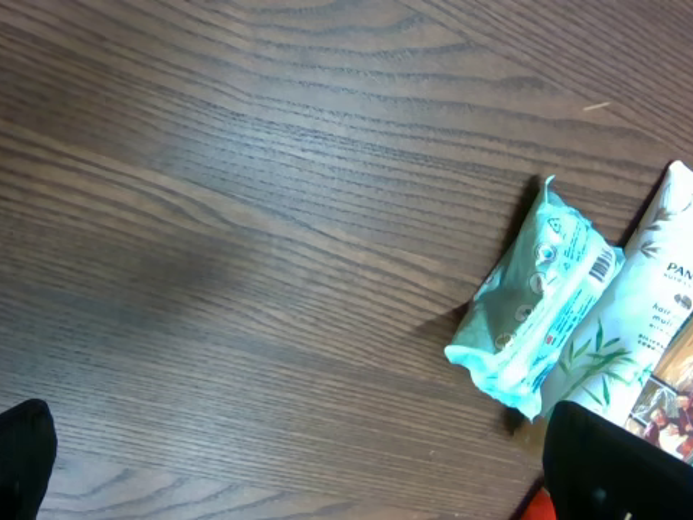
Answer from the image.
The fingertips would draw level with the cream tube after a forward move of nineteen centimetres.
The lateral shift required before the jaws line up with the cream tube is twenty-five centimetres to the right.
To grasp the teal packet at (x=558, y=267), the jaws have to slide right.
